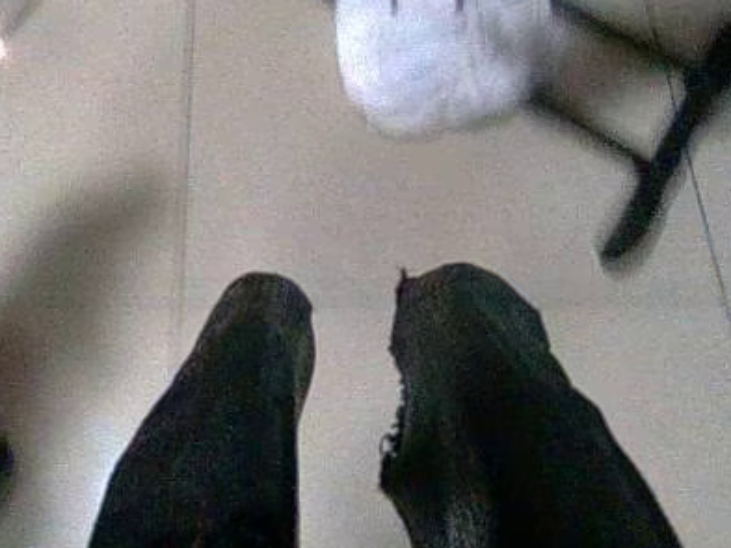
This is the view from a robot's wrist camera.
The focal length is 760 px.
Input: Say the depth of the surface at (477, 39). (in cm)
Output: approximately 84.3 centimeters
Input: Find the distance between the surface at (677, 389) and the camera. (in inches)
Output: approximately 31.6 inches
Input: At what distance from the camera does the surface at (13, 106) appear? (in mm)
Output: approximately 779 millimeters
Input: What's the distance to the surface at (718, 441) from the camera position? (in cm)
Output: approximately 79.1 centimeters
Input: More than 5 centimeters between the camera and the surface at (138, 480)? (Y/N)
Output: Y
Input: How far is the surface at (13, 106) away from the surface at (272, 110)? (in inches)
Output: approximately 11.3 inches
